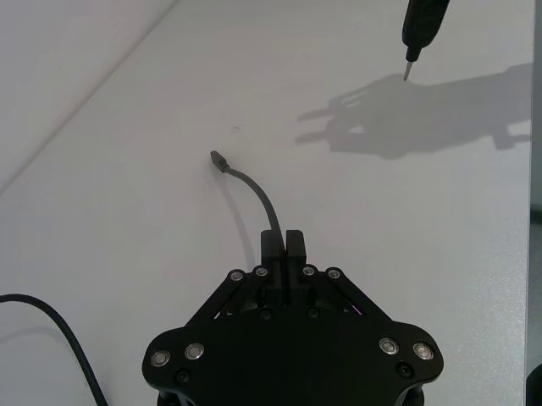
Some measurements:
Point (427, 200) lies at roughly 233mm from the camera.
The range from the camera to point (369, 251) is 226mm.
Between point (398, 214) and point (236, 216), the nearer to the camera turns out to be point (398, 214).
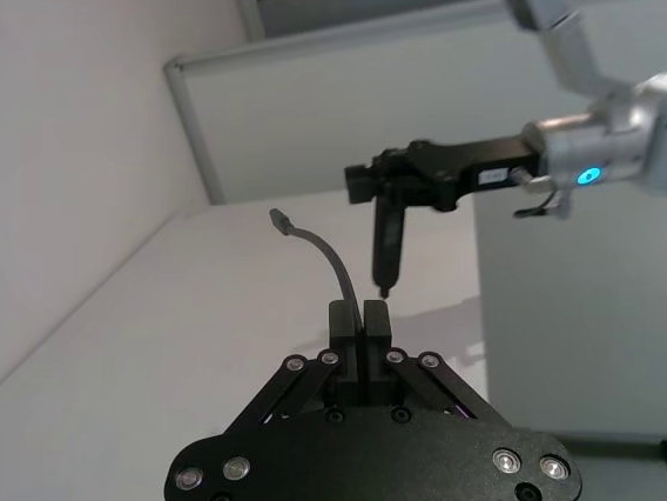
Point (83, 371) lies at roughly 521mm from the camera.
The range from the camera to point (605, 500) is 1007mm.
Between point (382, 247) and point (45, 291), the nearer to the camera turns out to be point (382, 247).
